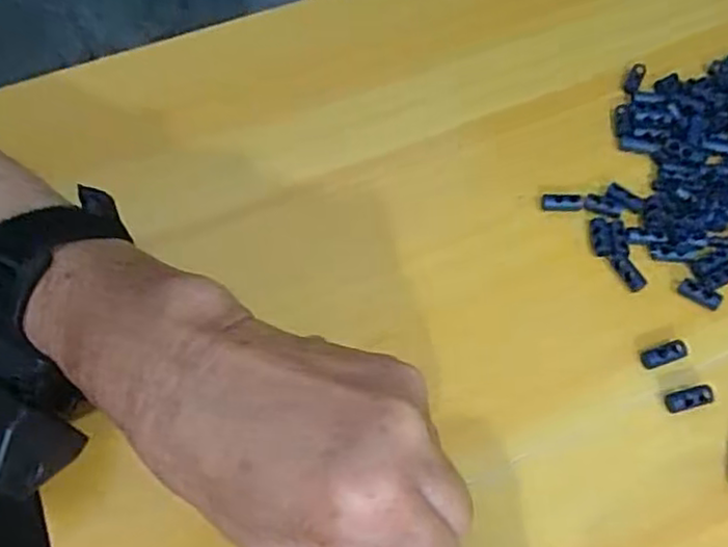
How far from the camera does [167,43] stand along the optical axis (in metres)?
0.398

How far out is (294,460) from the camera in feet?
0.606

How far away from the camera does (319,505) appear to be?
0.180 metres

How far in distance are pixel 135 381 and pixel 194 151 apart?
0.188 meters

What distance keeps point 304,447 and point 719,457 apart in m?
0.178

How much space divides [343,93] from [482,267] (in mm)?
143

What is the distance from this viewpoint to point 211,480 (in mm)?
197

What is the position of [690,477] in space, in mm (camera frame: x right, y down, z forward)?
(127, 79, 264)

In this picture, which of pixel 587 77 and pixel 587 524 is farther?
pixel 587 77

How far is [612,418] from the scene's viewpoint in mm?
278

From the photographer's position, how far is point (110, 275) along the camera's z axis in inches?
9.25

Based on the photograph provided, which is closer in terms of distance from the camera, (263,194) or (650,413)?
(650,413)

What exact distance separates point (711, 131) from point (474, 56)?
134 mm

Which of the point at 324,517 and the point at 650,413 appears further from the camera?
the point at 650,413

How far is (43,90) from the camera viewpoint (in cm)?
38.2

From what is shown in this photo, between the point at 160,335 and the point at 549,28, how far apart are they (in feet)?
0.960

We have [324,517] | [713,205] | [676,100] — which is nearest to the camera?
[324,517]

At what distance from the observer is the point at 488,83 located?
38.3 cm

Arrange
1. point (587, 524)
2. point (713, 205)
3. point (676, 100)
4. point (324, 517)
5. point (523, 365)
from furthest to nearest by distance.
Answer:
point (676, 100), point (713, 205), point (523, 365), point (587, 524), point (324, 517)

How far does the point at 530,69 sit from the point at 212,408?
274 mm

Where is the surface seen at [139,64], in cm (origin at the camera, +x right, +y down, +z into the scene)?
(-12.6, -11.7, 39.3)

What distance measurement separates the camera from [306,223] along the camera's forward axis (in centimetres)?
33.4

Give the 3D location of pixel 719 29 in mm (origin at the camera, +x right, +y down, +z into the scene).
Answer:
(211, -144, 400)
